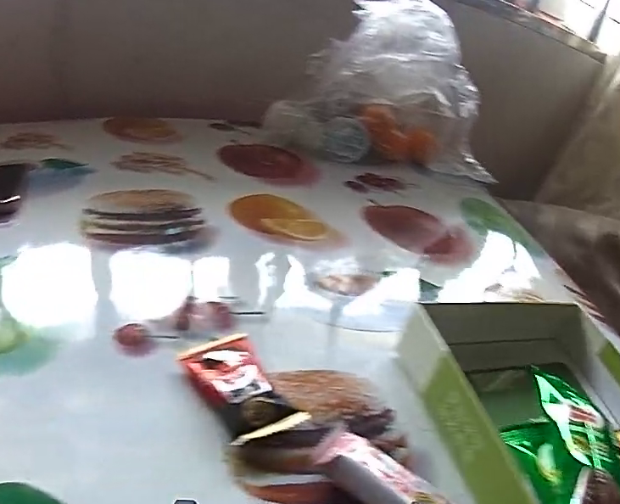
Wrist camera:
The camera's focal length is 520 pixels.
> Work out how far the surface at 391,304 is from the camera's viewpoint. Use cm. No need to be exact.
~35 centimetres
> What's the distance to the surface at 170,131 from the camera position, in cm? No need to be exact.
~53 centimetres
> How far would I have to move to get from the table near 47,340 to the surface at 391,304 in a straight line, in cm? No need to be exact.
~22 centimetres
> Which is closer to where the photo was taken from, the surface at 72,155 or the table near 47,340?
the table near 47,340
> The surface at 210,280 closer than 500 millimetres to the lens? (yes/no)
yes
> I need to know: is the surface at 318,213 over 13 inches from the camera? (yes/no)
yes
